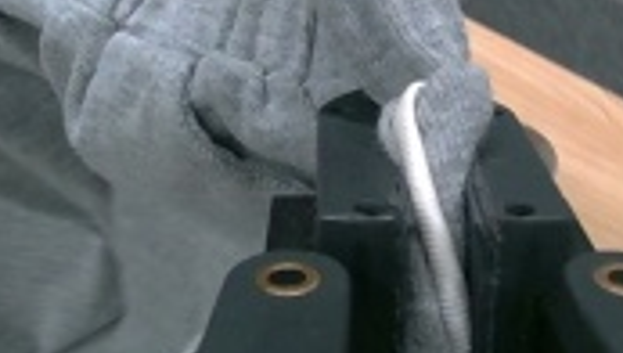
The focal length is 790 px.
How far away does the white drawcord at (423, 196) sit from the point where this was shot, in cm?
8.7 centimeters

So how far away from us is pixel (376, 142) in this picture, in cm?
9.3 centimeters

Which one is farther, camera-wise: pixel (55, 297) or pixel (444, 59)?
Pixel (55, 297)

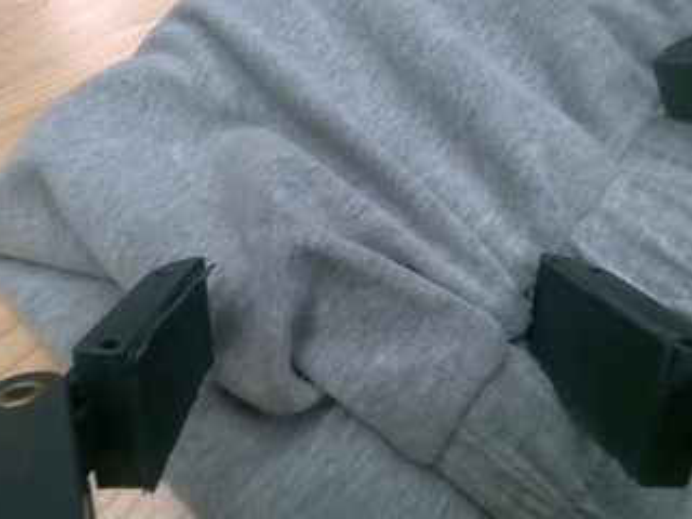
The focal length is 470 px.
How far away does the garment at (370, 325) sit from the point where this was shot, in cm?
9.6 centimeters

So how far away from us is pixel (671, 126) in this picture, in cm?
13.3 centimeters

Which one is farther, camera-wise: pixel (262, 210) or pixel (256, 61)?
Pixel (256, 61)

